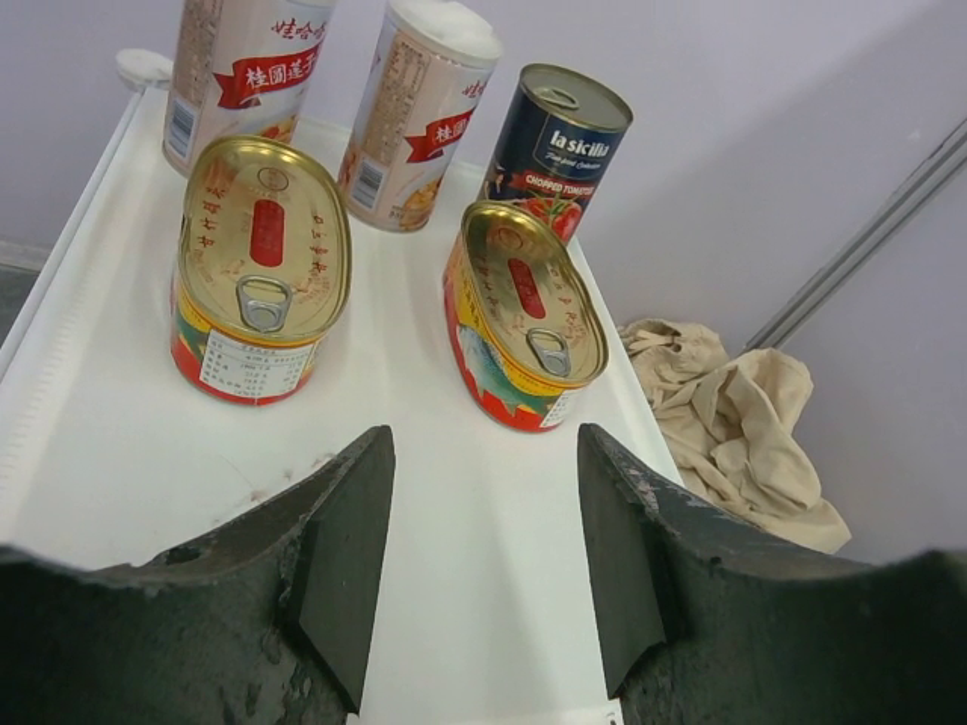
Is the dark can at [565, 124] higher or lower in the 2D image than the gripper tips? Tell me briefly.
In the 2D image, the dark can at [565, 124] appears higher than the gripper tips.
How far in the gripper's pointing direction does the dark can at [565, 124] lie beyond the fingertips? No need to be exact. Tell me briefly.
24 centimetres from the fingertips.
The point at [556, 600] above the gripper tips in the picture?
No.
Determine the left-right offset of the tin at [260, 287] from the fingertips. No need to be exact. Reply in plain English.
9 centimetres to the left to line up with the tin at [260, 287].
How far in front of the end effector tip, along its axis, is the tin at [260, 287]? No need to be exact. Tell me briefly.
Roughly 9 centimetres ahead of the tips.
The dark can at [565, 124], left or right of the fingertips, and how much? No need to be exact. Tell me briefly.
Estimate: 5 centimetres to the right.
